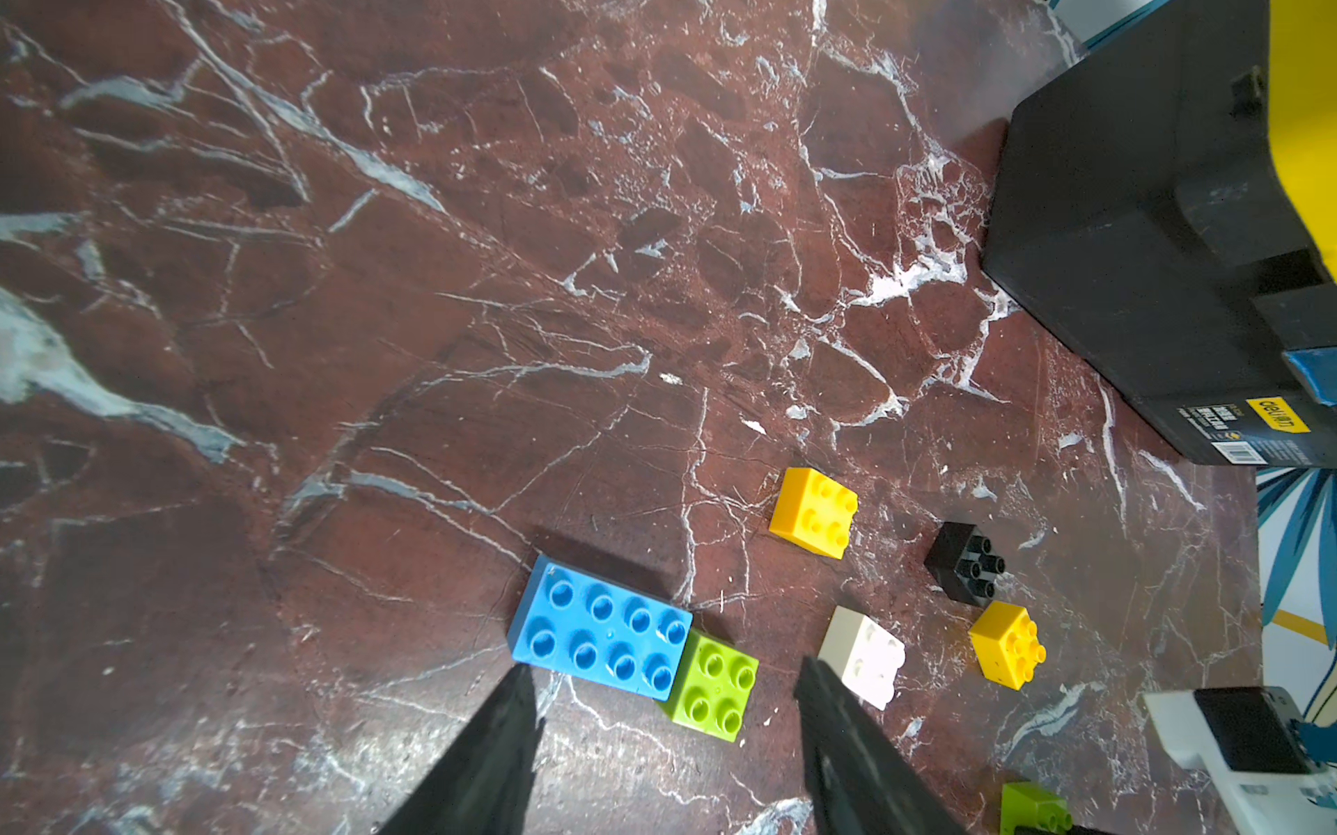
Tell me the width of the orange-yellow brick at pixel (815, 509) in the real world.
36 millimetres
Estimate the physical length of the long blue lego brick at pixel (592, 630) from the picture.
65 millimetres
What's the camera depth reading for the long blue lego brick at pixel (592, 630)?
172 millimetres
